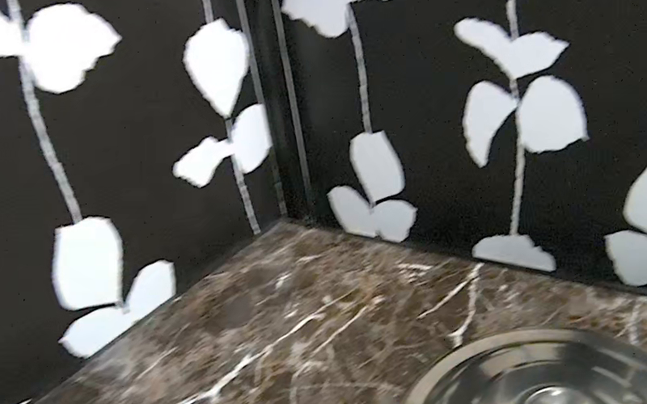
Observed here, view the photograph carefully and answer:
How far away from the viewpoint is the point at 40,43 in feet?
1.818

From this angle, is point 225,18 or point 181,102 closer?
point 181,102

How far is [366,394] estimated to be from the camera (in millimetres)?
455

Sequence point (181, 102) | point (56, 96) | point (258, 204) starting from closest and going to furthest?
1. point (56, 96)
2. point (181, 102)
3. point (258, 204)

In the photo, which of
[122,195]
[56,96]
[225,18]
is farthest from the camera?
[225,18]

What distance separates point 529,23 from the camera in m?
0.567

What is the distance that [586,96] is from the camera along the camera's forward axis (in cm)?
55.5

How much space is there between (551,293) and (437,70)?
0.906 ft

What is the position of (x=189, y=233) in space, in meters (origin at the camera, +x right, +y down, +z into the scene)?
(-0.155, 0.041, 0.697)

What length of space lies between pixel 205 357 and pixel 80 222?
17.6 cm

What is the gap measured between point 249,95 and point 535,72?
0.368m

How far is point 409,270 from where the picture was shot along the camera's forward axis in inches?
24.24

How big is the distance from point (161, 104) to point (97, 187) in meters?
0.113

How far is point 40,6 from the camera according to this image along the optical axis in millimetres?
553

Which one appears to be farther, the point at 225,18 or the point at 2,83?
the point at 225,18

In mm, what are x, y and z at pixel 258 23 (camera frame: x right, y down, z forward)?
(-72, -202, 750)

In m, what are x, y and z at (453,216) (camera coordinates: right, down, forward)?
(0.173, 0.019, 0.707)

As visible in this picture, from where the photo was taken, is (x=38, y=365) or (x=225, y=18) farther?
(x=225, y=18)

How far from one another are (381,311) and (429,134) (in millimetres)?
236

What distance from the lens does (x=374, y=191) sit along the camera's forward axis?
0.768m

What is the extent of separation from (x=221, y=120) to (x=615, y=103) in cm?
46.0

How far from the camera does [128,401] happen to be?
50.1 cm

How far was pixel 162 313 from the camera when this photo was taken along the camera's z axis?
24.28 inches
